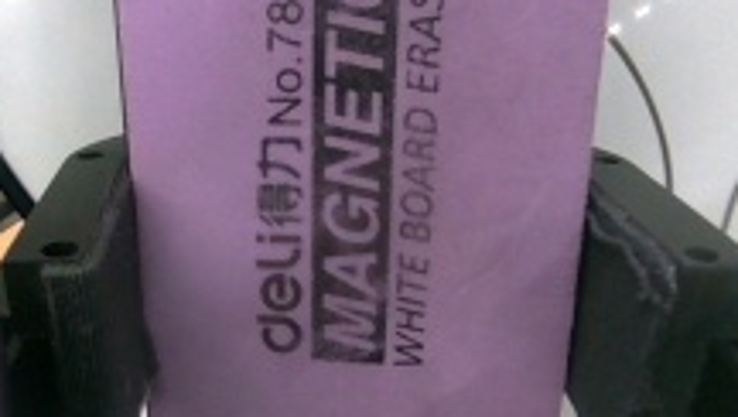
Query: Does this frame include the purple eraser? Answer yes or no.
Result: yes
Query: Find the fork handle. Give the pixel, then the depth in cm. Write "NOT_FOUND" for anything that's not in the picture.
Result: NOT_FOUND
